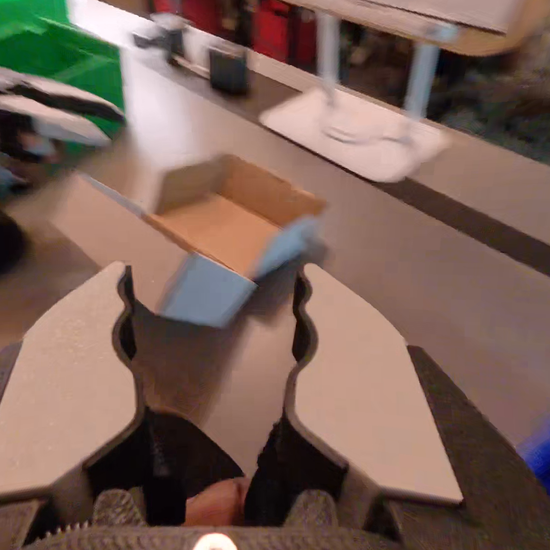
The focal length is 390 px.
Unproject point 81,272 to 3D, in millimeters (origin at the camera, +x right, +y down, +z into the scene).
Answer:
(-214, -3, 394)

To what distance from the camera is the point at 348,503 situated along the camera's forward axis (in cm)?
6.7

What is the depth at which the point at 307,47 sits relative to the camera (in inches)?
95.68

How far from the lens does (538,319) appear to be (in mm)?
402

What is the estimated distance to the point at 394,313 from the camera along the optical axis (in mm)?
393

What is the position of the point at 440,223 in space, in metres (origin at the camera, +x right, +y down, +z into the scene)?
(0.181, -0.057, 0.485)

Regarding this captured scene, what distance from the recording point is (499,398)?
34.3 cm

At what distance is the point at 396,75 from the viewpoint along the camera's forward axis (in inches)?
94.58

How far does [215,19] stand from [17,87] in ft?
9.228

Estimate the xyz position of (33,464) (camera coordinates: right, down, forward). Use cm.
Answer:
(-4.1, 3.2, 5.8)

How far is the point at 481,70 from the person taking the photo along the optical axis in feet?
8.025

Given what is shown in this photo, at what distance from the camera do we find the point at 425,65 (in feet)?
1.654

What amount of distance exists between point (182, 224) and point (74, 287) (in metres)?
0.136

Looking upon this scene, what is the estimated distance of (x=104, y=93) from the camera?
1.759 feet
